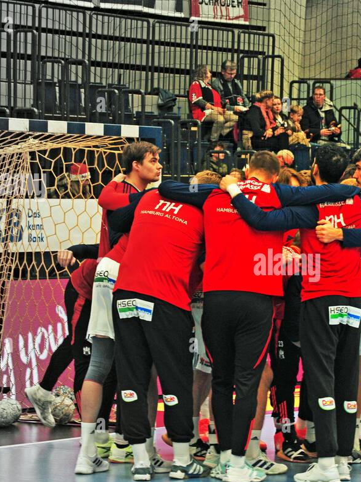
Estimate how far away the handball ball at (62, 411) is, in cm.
934.4
